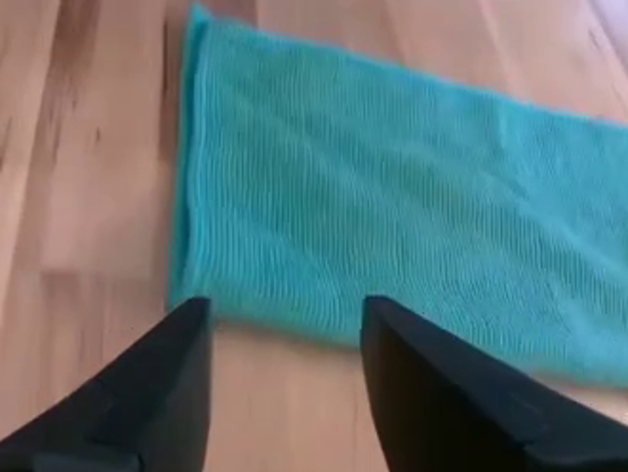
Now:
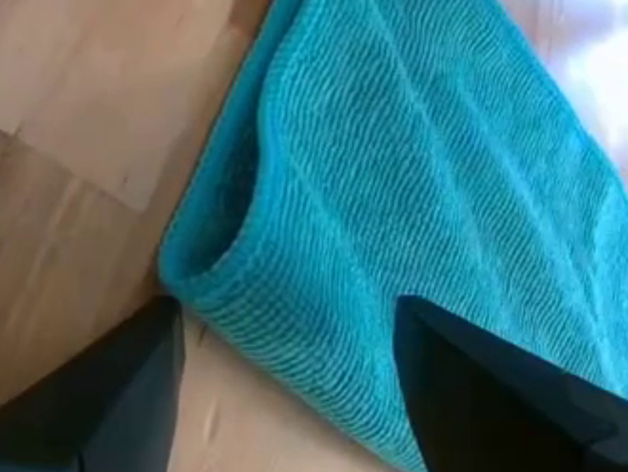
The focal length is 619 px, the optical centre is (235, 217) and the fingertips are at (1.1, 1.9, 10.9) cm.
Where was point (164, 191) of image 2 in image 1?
[159, 261]
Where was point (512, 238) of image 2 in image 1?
[417, 182]
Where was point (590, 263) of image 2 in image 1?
[507, 166]
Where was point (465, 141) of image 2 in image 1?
[352, 142]
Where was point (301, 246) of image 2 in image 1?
[236, 253]
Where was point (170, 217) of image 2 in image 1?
[168, 273]
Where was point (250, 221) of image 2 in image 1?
[191, 256]
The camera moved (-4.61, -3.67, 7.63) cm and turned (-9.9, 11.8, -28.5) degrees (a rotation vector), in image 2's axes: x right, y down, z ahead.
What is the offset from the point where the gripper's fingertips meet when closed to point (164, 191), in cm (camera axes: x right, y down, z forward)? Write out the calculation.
In image 1: (159, 261)
Lens distortion: small
Corrected for the turn = (159, 261) rotated by (9.9, -11.8, 28.5) degrees = (43, 81)
Shift in x = 43 - 164 = -121 px
Pixels from centre = 43 - 235 = -192 px
Depth = (focal length * move right - pixels from centre * move ahead) / shift = (619 * (-4.61) - (-192) * 7.63) / (-121) = (-2853.59 - (-1464.96)) / (-121) = -1388.63 / (-121) = 11.5 cm
Right of the camera = (x - centre x) * depth / focal length = (164 - 235) * 11.5 / 619 = -1.3 cm
Down from the camera = (y - centre y) * depth / focal length = (191 - 217) * 11.5 / 619 = -0.5 cm
Offset = (right, down, depth) - fingertips = (-1.3, -0.5, 11.5) - (1.1, 1.9, 10.9) = (-2.4, -2.4, 0.6) cm
Between the fingers? no
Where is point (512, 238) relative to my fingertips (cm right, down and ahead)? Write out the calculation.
In image 1: (417, 182)
Lens distortion: small
Corrected for the turn = (417, 182) rotated by (9.9, -11.8, 28.5) degrees = (311, 139)
Shift in x = 311 - 512 = -201 px
Pixels from centre = 311 - 235 = 76 px
Depth = (focal length * move right - pixels from centre * move ahead) / shift = (619 * (-4.61) - 76 * 7.63) / (-201) = (-2853.59 - 579.88) / (-201) = -3433.47 / (-201) = 17.1 cm
Right of the camera = (x - centre x) * depth / focal length = (512 - 235) * 17.1 / 619 = 7.7 cm
Down from the camera = (y - centre y) * depth / focal length = (238 - 217) * 17.1 / 619 = 0.6 cm
Offset = (right, down, depth) - fingertips = (7.7, 0.6, 17.1) - (1.1, 1.9, 10.9) = (6.6, -1.3, 6.2) cm
Between the fingers? no
